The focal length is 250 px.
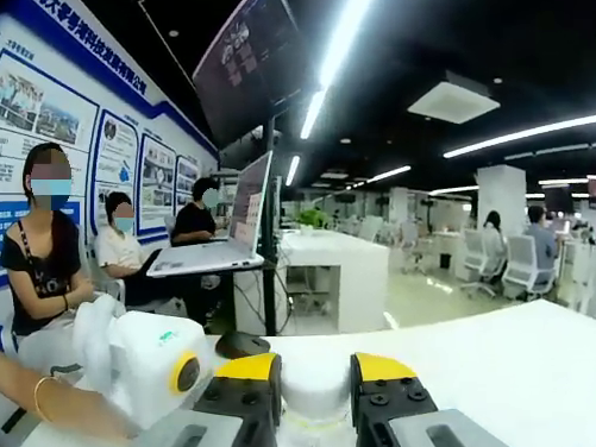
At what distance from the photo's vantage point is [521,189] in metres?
3.26

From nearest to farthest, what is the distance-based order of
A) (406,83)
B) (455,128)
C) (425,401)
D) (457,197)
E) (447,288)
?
(425,401) → (406,83) → (447,288) → (455,128) → (457,197)

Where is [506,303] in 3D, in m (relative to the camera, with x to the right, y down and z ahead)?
(2.603, 0.956, 2.252)

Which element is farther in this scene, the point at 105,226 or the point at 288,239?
the point at 288,239

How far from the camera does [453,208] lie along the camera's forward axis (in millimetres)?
4415

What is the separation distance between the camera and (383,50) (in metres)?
2.16

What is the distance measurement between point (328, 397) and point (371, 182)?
513.3 centimetres

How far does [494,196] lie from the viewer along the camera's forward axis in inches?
145.09

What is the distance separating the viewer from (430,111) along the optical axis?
2.87m

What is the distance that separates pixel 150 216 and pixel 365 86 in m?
3.13

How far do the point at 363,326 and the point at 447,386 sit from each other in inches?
70.26

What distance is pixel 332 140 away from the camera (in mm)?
4905

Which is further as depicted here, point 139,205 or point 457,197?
point 457,197

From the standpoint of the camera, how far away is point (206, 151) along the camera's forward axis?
14.661 feet

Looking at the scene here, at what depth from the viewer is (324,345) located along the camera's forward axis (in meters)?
0.45

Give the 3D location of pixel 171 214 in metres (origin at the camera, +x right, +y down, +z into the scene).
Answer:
(-1.697, -0.145, 3.106)

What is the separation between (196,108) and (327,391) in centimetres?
403.5

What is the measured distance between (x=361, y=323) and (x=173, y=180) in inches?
113.82

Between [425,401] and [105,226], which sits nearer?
[425,401]

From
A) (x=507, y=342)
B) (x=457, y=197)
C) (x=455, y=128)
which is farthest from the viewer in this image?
(x=457, y=197)

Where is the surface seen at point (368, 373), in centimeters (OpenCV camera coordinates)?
(2.7, 5.8, 8.2)

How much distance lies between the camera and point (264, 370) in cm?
8.9

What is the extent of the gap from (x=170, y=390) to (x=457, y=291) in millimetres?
3758
